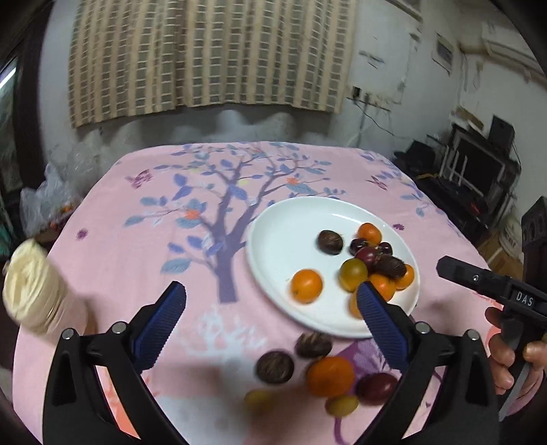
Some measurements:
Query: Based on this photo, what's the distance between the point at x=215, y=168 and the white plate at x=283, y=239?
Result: Looks like 269 millimeters.
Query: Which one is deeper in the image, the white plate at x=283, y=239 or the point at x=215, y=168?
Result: The point at x=215, y=168, by depth.
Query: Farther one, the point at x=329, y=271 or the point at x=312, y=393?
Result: Probably the point at x=329, y=271.
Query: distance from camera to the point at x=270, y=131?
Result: The point at x=270, y=131 sits about 1022 millimeters away.
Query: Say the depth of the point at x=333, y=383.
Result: 142 millimeters, roughly.
